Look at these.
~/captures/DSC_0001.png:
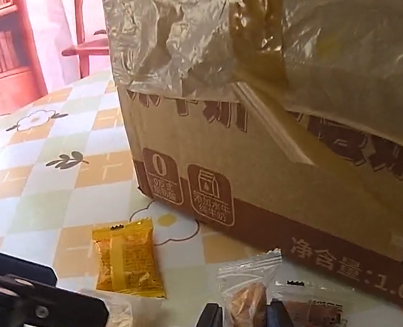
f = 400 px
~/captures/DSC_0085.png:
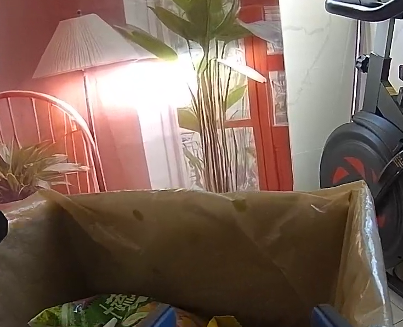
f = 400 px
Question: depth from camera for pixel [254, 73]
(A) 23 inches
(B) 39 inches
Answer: B

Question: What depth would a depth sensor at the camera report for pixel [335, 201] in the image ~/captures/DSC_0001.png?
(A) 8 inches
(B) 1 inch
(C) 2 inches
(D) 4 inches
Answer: A

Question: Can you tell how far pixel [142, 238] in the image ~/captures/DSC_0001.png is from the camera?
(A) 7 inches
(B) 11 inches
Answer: B

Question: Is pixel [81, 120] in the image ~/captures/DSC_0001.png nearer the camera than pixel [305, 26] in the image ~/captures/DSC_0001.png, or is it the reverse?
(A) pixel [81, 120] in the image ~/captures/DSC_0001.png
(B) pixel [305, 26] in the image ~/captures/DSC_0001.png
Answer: B

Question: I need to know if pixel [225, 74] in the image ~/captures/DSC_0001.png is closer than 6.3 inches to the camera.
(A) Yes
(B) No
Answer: B

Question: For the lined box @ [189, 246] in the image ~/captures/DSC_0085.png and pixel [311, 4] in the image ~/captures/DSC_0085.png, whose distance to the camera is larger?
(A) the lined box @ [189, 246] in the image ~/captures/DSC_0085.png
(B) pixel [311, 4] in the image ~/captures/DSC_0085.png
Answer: B

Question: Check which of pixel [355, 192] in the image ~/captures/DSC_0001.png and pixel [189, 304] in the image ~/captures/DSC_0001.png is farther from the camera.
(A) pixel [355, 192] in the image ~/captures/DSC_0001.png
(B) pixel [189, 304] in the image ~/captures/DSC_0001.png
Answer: B

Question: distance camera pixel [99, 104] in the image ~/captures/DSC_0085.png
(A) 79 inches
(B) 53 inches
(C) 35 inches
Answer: C

